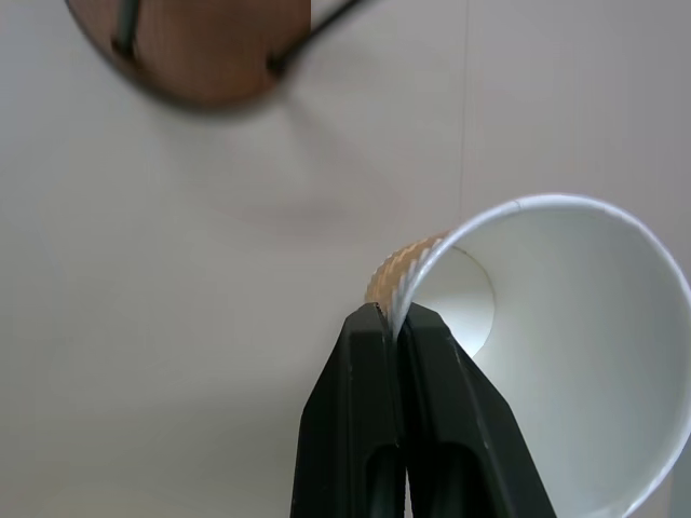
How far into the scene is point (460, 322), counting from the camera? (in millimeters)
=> 155mm
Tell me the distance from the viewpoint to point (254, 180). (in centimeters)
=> 22cm
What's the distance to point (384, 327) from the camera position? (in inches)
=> 3in
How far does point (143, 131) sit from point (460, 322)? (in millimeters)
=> 159mm
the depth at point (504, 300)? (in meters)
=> 0.14m
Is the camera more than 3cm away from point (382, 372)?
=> yep
